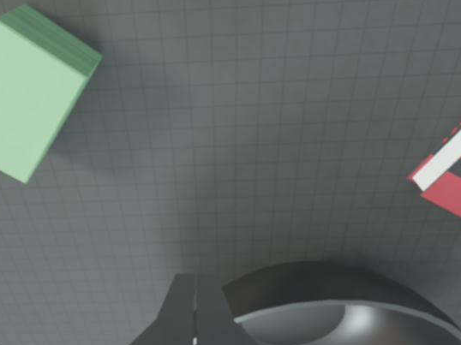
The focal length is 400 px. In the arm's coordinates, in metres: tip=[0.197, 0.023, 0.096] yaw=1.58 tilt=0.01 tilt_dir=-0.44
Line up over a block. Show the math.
Block: at (21, 92)
Going straight down, the gripper lands at: (197, 181)
Gap right in the picture ≈ -0.063 m
Gap up in the picture ≈ 0.057 m
Picture right, in the arm's axes = (cos(yaw), sin(yaw)) = (cos(1.58), sin(1.58)) = (-0.009, 1.000)
Picture up, in the arm's axes = (-sin(yaw), cos(yaw)) = (-1.000, -0.009)
Move = gap right × picture right + gap up × picture up = -0.063 × (-0.009, 1.000) + 0.057 × (-1.000, -0.009) = (-0.056, -0.064) m
Target = tip + move = (0.197, 0.023) + (-0.056, -0.064) = (0.141, -0.041) m
Length of the move = √((-0.056)² + (-0.064)²) = 0.085 m
Lined up before the move (within 0.02 m)? 0.085 ≥ 0.02, so no
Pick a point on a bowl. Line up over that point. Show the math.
Bowl: at (348, 331)
Going straight down, the gripper lands at: (197, 181)
Gap right in the picture ≈ 0.099 m
Gap up in the picture ≈ -0.111 m
Picture right, in the arm's axes = (cos(yaw), sin(yaw)) = (cos(1.58), sin(1.58)) = (-0.009, 1.000)
Picture up, in the arm's axes = (-sin(yaw), cos(yaw)) = (-1.000, -0.009)
Move = gap right × picture right + gap up × picture up = 0.099 × (-0.009, 1.000) + (-0.111) × (-1.000, -0.009) = (0.110, 0.100) m
Target = tip + move = (0.197, 0.023) + (0.110, 0.100) = (0.307, 0.123) m
Length of the move = √(0.110² + 0.100²) = 0.149 m
Lined up before the move (within 0.02 m)? 0.149 ≥ 0.02, so no
